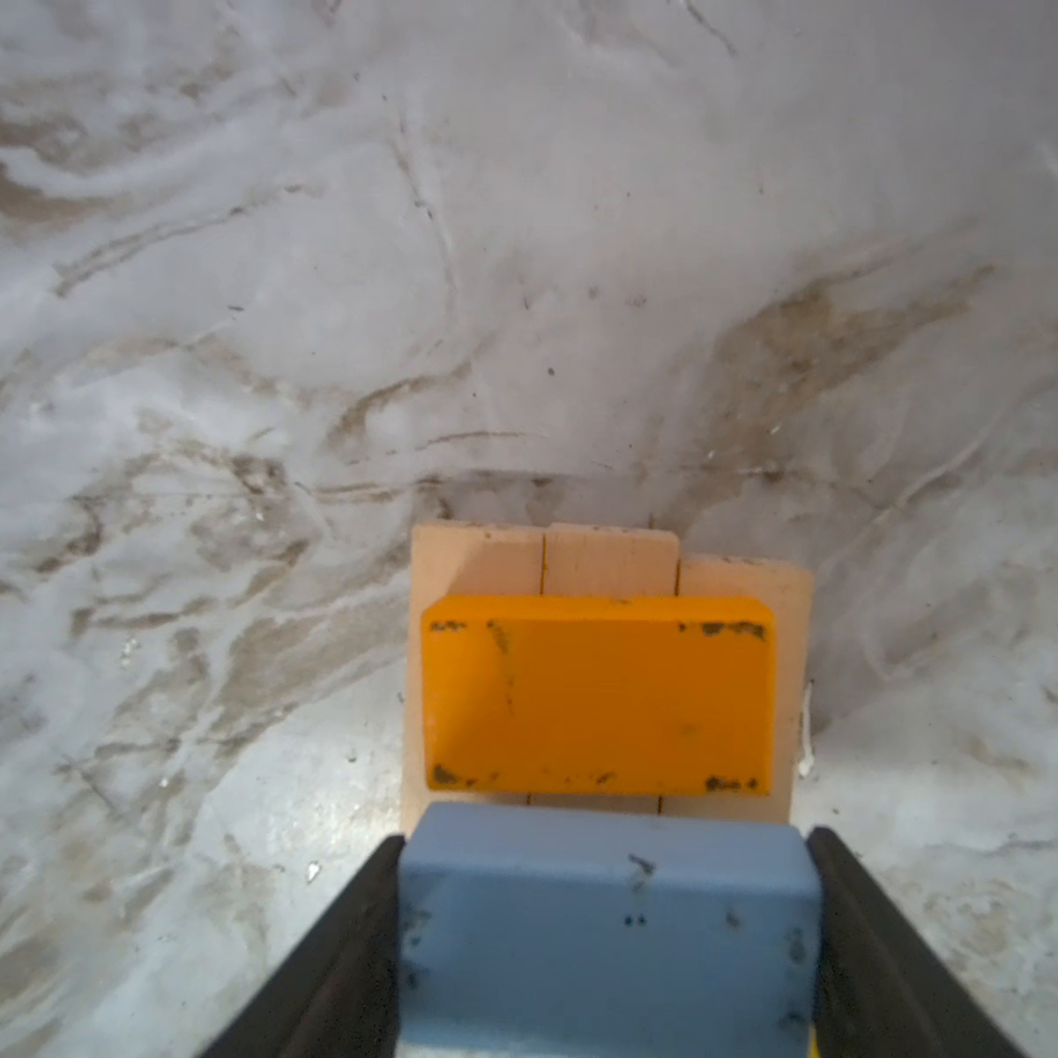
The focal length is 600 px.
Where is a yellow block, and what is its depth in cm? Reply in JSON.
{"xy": [577, 696], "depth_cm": 9.7}
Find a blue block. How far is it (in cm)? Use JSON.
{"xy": [599, 935], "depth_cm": 8.2}
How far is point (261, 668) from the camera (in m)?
0.127
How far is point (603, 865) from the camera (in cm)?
8.3
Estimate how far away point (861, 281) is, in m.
0.118
